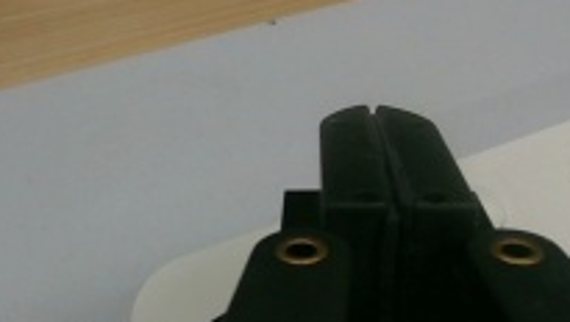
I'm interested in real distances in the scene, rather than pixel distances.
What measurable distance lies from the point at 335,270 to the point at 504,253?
2.3 cm

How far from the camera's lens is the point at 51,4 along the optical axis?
0.290m

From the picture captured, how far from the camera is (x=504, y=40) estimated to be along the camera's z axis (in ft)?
0.776

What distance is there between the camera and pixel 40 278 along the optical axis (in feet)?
0.592

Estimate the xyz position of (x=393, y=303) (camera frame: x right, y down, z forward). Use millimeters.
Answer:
(15, 20, 83)

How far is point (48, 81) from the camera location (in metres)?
0.230

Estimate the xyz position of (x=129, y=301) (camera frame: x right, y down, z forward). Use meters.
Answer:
(-0.044, 0.040, 0.175)

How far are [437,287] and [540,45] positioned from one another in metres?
0.184

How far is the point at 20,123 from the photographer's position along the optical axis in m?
0.218

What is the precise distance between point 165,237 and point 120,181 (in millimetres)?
27

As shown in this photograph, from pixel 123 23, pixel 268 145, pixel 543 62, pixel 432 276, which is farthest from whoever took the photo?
pixel 123 23

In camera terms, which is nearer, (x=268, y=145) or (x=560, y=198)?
(x=560, y=198)

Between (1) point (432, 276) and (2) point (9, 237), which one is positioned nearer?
(1) point (432, 276)

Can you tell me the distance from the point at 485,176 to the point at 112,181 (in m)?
0.118

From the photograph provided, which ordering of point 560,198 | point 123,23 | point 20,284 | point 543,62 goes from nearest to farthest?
point 560,198
point 20,284
point 543,62
point 123,23

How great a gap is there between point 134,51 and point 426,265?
8.48 inches

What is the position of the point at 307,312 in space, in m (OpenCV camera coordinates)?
(0.002, 0.016, 0.064)

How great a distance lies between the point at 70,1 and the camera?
292mm

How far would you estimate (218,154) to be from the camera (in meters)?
0.206

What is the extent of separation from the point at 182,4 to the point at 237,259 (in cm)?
17.7

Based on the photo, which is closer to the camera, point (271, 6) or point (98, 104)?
point (98, 104)

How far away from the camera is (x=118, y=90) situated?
8.89 inches

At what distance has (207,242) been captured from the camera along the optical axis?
0.186m
